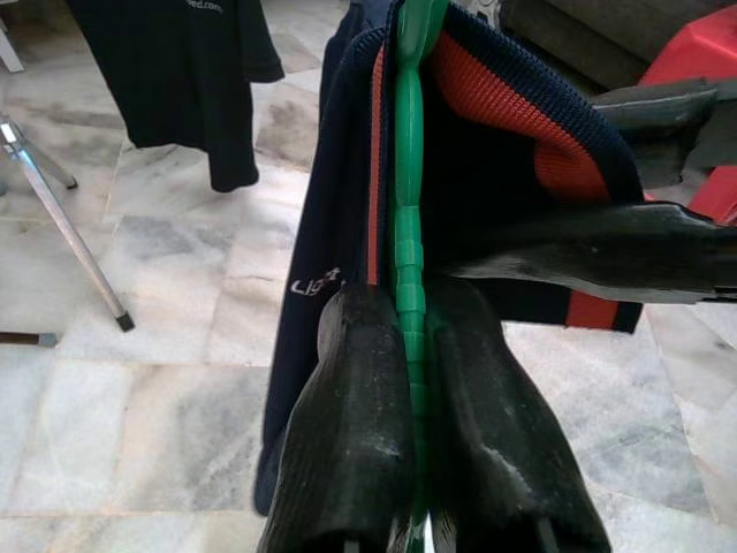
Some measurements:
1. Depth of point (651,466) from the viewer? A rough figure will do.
From the lens, point (651,466) is about 0.81 metres away.
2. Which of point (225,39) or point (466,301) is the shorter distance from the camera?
Of point (225,39) and point (466,301), the shallower in depth is point (466,301).
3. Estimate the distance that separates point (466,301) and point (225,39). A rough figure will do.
distance from point (466,301) to point (225,39) is roughly 0.78 metres
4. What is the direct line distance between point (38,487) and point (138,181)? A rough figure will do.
The Euclidean distance from point (38,487) to point (138,181) measures 0.68 metres.
